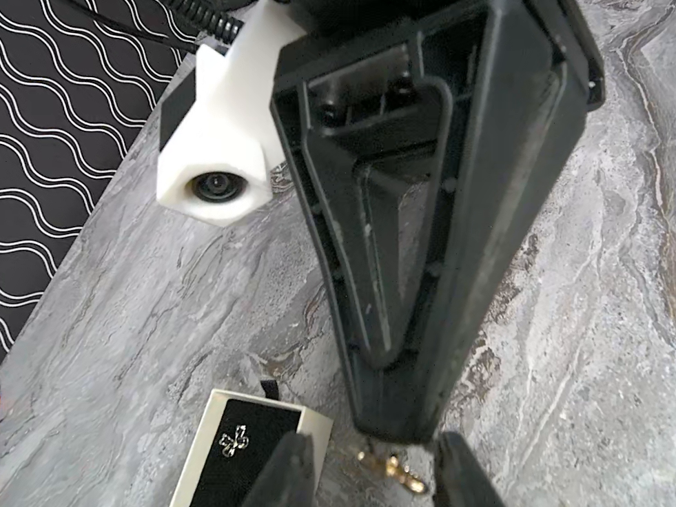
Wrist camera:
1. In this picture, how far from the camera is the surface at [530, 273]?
25.7 centimeters
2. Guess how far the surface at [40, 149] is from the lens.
58.7 centimeters
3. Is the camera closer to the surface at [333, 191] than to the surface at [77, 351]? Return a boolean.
true
